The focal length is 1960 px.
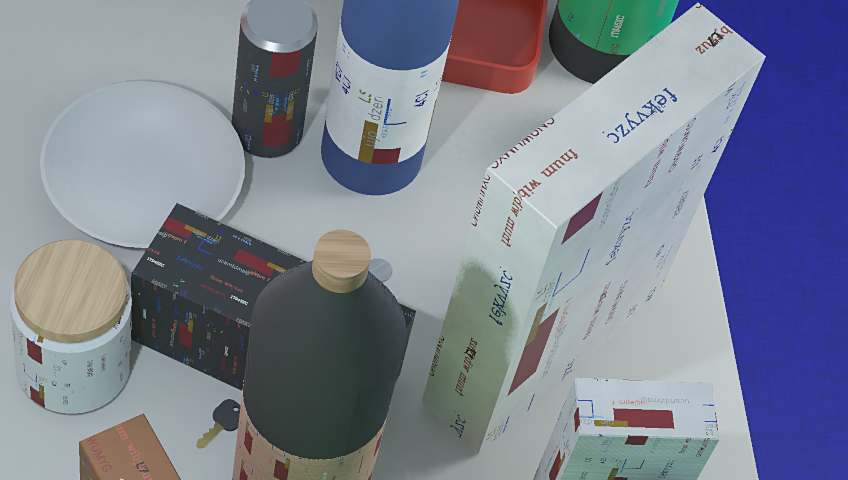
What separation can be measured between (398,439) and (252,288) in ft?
0.493

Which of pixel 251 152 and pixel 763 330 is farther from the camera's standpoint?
pixel 763 330

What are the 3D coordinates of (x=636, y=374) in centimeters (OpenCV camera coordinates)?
(15.0, 9.5, 138.7)

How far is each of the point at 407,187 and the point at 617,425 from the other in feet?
1.088

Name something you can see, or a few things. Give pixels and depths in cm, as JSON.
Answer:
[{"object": "bowl", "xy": [140, 160], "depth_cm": 142.4}, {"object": "box", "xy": [585, 223], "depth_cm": 113.8}]

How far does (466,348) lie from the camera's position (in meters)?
1.259

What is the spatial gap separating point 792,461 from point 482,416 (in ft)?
3.069

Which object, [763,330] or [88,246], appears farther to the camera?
[763,330]

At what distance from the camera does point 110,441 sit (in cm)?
109.6

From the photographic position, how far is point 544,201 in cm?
110.8

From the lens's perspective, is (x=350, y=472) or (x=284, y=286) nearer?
(x=284, y=286)

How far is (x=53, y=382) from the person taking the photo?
1.271m

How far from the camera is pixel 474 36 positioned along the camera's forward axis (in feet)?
5.019

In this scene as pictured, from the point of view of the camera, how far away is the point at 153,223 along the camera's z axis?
139.6cm

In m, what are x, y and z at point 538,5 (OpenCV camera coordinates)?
(0.091, -0.186, 1.556)

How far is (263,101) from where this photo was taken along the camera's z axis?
1.383 m

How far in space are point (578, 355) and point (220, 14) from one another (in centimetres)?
39.6

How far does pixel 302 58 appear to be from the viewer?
1352 mm
